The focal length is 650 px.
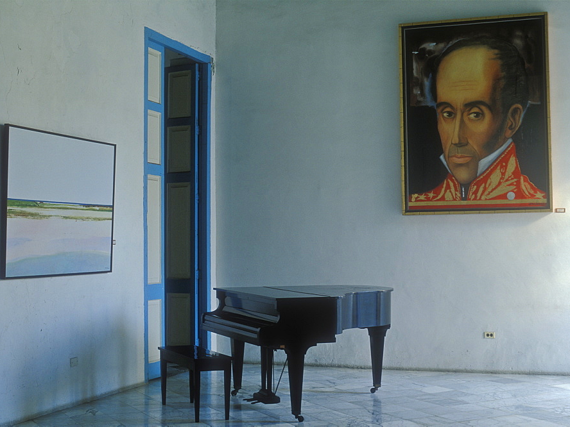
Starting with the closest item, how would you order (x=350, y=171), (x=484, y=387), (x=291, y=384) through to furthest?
(x=291, y=384), (x=484, y=387), (x=350, y=171)

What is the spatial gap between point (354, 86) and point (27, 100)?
319cm

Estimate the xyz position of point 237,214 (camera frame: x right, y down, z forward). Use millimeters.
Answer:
(-491, 10, 6812)

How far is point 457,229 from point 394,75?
63.8 inches

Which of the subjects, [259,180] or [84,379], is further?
[259,180]

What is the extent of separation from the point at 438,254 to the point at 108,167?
3.15 meters

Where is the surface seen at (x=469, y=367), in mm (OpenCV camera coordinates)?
(1736, 1446, 6123)

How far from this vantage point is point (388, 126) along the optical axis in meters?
6.39

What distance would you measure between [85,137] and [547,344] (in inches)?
174

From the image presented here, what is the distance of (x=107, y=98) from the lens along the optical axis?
5.35 m

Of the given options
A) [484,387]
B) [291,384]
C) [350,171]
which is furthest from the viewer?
[350,171]

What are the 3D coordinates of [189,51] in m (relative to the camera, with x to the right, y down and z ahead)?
(-0.94, -1.61, 6.48)

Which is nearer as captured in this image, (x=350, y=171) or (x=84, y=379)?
(x=84, y=379)

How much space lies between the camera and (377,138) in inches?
253

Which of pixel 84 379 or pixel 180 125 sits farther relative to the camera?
pixel 180 125

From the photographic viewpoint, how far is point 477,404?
4873 mm

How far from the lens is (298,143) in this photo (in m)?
6.66

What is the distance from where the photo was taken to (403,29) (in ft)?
20.7

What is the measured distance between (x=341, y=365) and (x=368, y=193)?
5.65ft

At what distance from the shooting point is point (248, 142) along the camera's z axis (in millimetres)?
6818

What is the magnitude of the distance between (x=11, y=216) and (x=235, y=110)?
3.01m

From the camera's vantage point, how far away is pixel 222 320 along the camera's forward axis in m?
4.87

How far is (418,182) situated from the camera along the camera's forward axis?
625 cm
